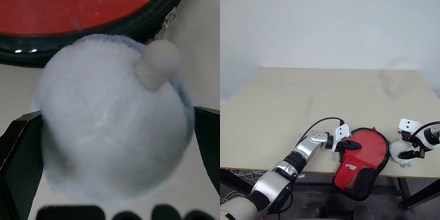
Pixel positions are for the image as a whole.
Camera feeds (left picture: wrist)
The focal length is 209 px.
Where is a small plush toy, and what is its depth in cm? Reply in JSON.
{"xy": [110, 129], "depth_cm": 7.2}
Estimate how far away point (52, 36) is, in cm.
12.7
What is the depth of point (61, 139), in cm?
8.0
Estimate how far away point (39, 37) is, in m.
0.13
